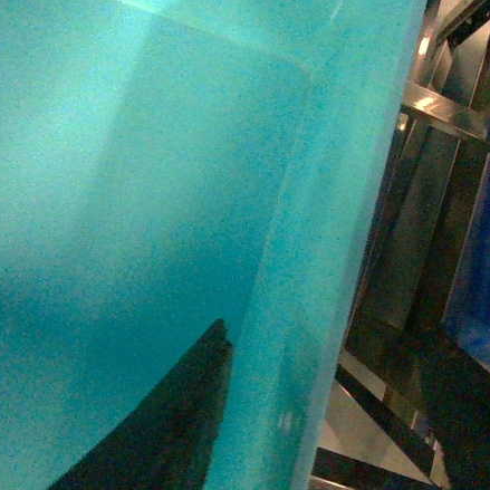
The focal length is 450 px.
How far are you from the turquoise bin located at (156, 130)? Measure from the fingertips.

11.4 cm in a straight line.

